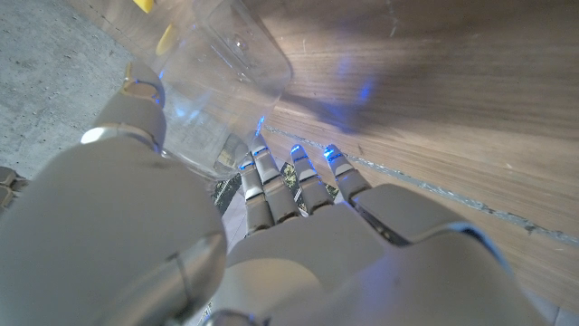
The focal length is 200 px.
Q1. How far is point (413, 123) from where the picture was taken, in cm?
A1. 12.3 centimeters

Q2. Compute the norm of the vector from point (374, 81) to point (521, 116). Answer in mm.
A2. 60 millimeters

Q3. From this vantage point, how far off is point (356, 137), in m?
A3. 0.182 meters

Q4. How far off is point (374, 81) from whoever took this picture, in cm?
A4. 11.2 centimeters

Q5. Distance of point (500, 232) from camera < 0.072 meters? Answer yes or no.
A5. No

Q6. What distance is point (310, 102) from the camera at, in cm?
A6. 17.7 centimeters

